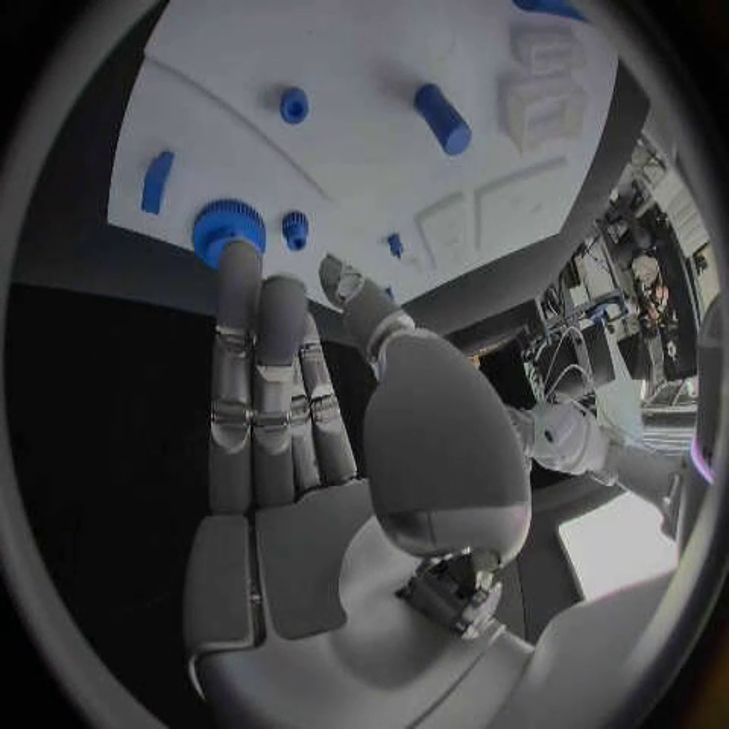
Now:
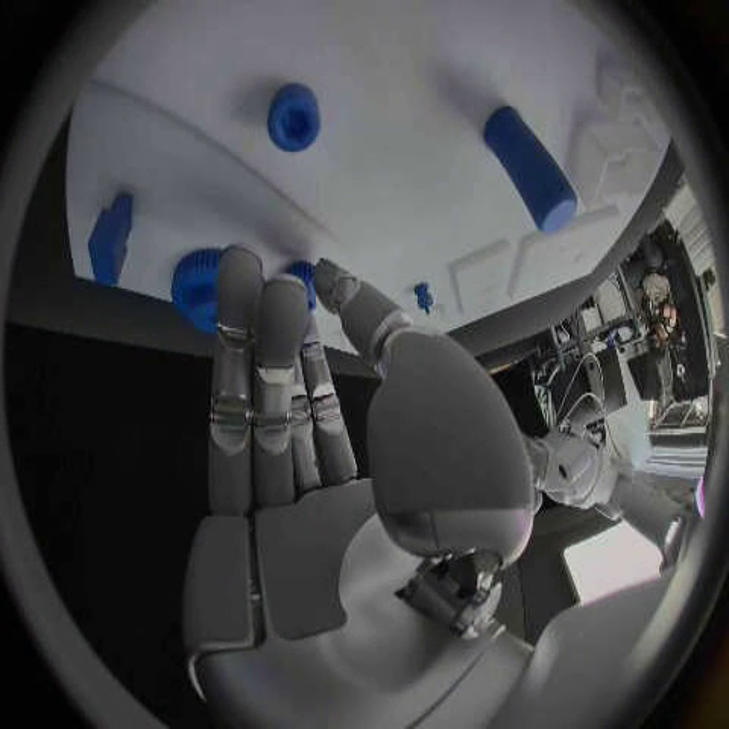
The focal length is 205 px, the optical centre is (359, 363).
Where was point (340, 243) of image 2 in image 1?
[325, 195]
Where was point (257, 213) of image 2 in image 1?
[264, 170]
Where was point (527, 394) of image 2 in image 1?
[517, 373]
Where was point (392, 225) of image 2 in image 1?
[363, 179]
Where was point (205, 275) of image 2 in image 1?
[222, 218]
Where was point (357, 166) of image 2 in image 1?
[335, 134]
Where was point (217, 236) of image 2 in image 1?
[232, 188]
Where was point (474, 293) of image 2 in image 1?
[443, 246]
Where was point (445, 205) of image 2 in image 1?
[402, 161]
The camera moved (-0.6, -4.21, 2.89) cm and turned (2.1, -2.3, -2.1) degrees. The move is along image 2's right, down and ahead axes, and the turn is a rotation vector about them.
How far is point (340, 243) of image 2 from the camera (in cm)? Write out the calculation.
In image 1: (325, 195)
Lens distortion: too large to triangulate
Estimated depth ≈ 10.7 cm
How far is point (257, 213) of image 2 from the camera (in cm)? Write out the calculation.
In image 1: (264, 170)
Lens distortion: too large to triangulate
Estimated depth ≈ 7.8 cm
